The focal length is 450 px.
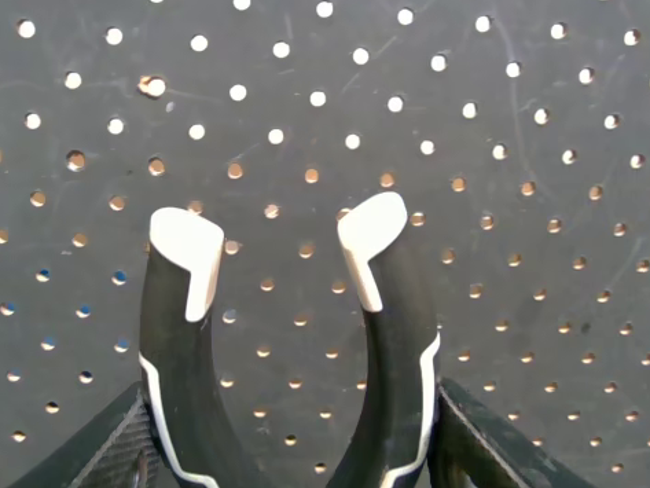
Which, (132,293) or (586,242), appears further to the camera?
(586,242)

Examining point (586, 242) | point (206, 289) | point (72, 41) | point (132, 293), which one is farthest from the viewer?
point (586, 242)

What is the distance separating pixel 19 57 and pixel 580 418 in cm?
24.8

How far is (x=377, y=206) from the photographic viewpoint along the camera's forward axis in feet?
0.268

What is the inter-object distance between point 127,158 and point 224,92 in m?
0.038

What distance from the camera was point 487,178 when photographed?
0.162 meters

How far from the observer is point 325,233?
0.514ft

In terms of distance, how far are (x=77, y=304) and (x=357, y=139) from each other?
0.113 meters

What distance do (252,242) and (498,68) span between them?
10.1cm

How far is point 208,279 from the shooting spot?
0.251 ft

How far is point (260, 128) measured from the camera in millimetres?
145

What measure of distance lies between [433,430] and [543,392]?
130 mm

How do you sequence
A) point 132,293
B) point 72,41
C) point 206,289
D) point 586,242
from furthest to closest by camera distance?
point 586,242 > point 132,293 > point 72,41 > point 206,289

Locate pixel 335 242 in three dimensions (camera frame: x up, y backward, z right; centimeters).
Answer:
(0.1, -15.8, 0.4)

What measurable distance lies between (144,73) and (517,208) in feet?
0.444

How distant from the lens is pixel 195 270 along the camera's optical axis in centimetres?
7.5

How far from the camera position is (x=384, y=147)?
0.153 m

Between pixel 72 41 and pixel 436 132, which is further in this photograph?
pixel 436 132

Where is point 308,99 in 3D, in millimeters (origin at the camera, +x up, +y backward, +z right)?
(47, -145, -6)

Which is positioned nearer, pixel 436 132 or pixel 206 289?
pixel 206 289

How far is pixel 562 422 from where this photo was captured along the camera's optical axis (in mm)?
195

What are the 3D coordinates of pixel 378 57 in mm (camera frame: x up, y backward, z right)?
(60, -146, 17)

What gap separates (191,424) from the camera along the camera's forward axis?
81 mm
